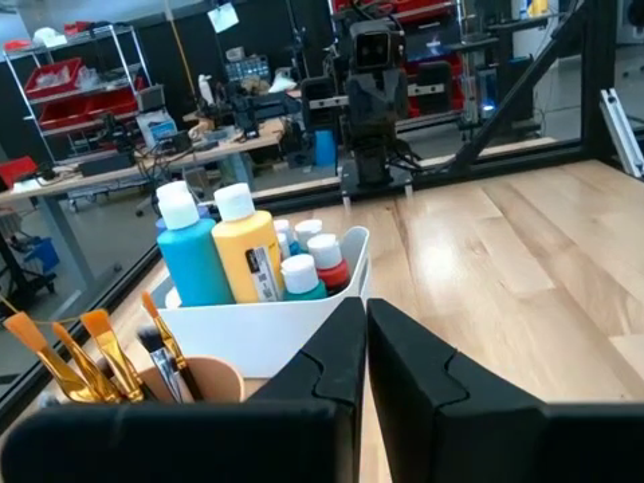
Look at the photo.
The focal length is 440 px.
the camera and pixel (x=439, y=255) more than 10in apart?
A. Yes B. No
A
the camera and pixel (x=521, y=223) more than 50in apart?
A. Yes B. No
B
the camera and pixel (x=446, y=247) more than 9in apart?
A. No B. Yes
B
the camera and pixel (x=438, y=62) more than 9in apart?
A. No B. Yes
B
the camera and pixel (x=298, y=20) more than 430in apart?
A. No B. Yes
A
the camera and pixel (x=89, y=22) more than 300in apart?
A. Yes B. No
B
